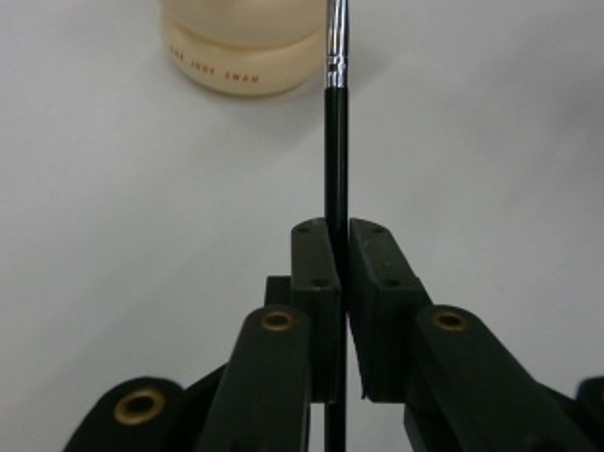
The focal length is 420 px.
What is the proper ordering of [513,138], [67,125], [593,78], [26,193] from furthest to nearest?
[593,78] → [513,138] → [67,125] → [26,193]

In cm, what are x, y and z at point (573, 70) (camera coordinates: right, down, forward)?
(18.9, -10.8, 29.0)

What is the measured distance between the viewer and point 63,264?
0.603 ft

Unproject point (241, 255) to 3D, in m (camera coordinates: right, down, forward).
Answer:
(-0.028, 0.013, 0.194)

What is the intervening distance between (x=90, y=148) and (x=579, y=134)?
28.5 cm

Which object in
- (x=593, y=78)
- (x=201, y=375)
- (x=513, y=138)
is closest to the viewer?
(x=201, y=375)

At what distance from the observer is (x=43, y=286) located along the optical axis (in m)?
0.178

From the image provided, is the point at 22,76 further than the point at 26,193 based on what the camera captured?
Yes

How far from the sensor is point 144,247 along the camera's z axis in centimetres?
19.2

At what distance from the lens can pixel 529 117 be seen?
0.859 feet

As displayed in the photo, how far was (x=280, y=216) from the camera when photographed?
0.207 m

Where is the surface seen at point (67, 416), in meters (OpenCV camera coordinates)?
(-0.086, 0.070, 0.154)

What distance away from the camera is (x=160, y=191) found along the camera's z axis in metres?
0.208

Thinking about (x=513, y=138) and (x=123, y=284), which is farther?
(x=513, y=138)

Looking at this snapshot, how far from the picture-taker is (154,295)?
0.181 meters

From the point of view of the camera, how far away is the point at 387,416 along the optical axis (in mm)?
165

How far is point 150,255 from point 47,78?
13.5 centimetres

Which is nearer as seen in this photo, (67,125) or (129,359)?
(129,359)

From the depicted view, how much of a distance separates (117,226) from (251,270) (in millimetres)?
66

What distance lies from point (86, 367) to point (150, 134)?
122 millimetres

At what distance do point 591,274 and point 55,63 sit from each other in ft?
1.037

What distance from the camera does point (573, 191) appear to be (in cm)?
23.4

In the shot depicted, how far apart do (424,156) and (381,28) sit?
11.7cm
